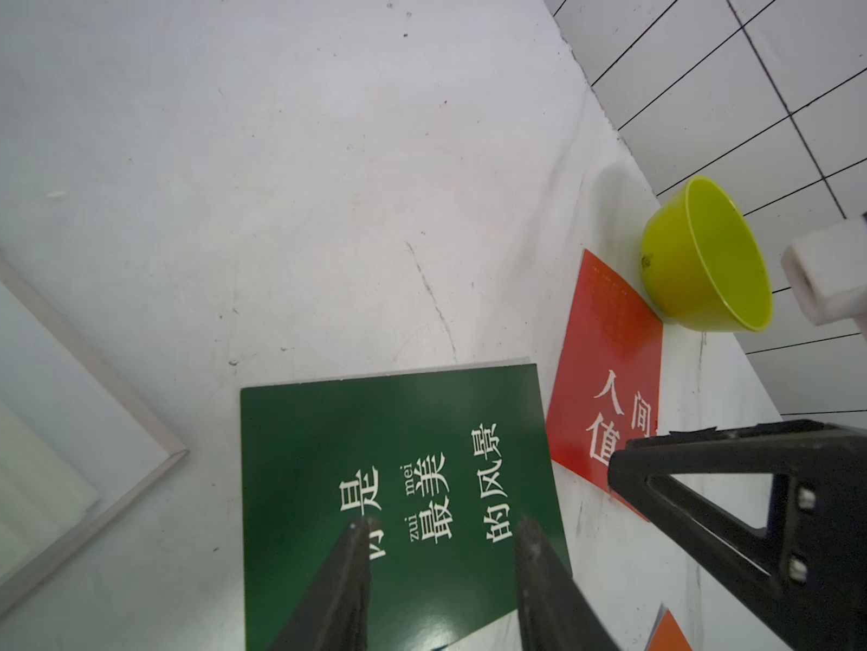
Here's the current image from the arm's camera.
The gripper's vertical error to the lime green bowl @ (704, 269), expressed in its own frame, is 1.3 centimetres up.
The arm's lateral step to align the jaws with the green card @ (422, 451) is 0.5 centimetres left.
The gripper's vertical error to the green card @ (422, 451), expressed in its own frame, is 2.8 centimetres down.
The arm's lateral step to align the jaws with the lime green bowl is 17.2 centimetres right.
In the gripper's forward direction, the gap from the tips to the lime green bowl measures 16.1 centimetres.
